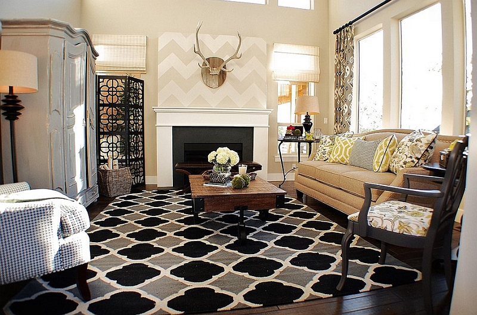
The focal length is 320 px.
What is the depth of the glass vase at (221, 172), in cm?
330.5
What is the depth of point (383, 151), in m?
3.32
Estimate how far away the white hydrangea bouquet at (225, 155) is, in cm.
329.5
